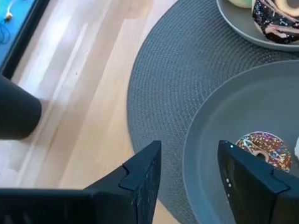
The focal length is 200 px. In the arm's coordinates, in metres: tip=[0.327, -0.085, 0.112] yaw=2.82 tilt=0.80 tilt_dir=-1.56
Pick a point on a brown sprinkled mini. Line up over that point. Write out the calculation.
Brown sprinkled mini: at (266, 150)
Where the gripper would land: (209, 173)
Error right in the image ≈ 0.054 m
Error up in the image ≈ 0.016 m
Image right, in the arm's axes = (cos(yaw), sin(yaw)) = (cos(2.82), sin(2.82)) = (-0.949, 0.316)
Image up, in the arm's axes = (-sin(yaw), cos(yaw)) = (-0.316, -0.949)
Move = error right * image right + error up * image up = 0.054 * (-0.949, 0.316) + 0.016 * (-0.316, -0.949) = (-0.056, 0.002) m
New position = tip + move = (0.327, -0.085) + (-0.056, 0.002) = (0.271, -0.083) m
Length of the move = sqrt((-0.056)^2 + 0.002^2) = 0.056 m
Already lined up (within 0.02 m)? 0.056 >= 0.02, so no
